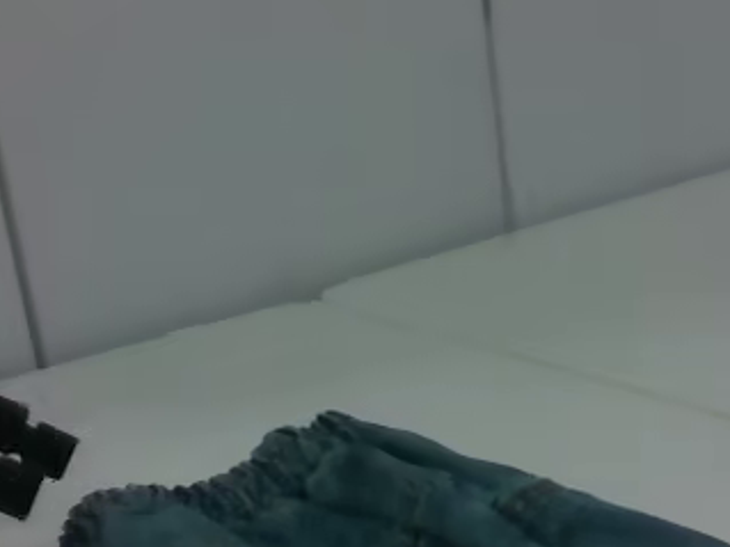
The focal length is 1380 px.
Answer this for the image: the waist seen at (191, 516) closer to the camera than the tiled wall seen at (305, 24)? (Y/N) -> Y.
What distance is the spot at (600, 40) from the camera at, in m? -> Roughly 1.089 metres.
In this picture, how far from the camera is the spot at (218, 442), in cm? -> Roughly 70.4 centimetres.
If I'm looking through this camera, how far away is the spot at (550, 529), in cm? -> Roughly 50.3 centimetres.
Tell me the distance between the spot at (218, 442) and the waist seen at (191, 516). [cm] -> Roughly 15.1 centimetres.
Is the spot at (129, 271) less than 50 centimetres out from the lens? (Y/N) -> N.
